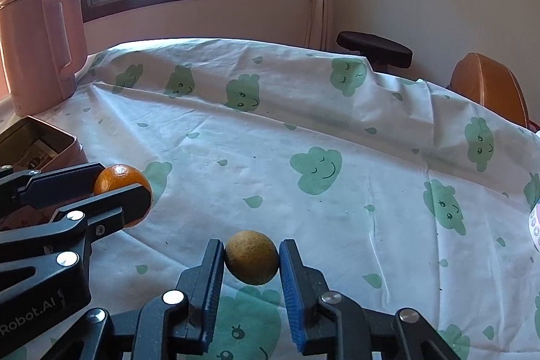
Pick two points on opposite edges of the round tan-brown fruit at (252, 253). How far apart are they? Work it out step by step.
True span ~ 2.5 cm
Opposite edges: (251, 284), (253, 230)
Apparent span = sqrt((253 - 251)**2 + (284 - 230)**2) = 54 px
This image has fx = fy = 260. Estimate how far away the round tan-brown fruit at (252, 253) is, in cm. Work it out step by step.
Distance from the camera = focal length * true span / apparent span = 260 * 2.5 / 54 = 12.0 cm
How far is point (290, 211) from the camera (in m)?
0.184
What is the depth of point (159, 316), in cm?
6.8
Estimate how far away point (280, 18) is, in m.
1.676
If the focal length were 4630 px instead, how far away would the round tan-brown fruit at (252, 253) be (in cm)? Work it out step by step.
Distance from the camera = focal length * true span / apparent span = 4630 * 2.5 / 54 = 214.4 cm
